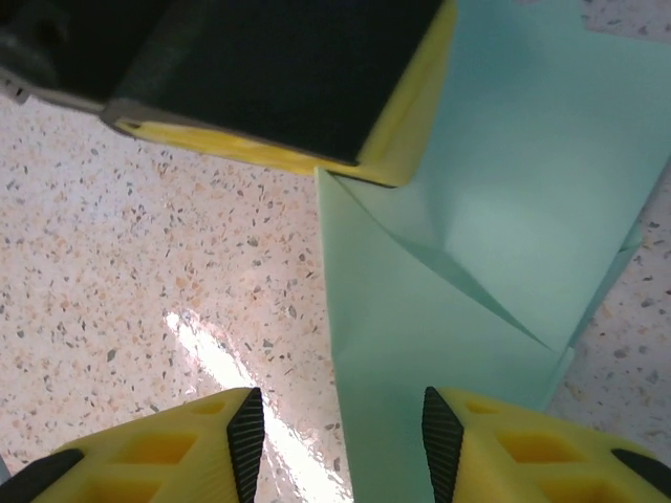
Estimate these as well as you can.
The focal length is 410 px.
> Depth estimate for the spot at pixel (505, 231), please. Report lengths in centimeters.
Depth: 13.1 cm.
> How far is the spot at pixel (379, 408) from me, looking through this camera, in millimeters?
Around 125 mm.
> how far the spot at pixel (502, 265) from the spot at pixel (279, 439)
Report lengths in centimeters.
Roughly 9.4 cm in a straight line.
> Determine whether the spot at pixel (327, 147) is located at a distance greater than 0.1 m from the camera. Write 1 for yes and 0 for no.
0
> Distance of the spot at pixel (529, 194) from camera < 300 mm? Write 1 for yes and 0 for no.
1
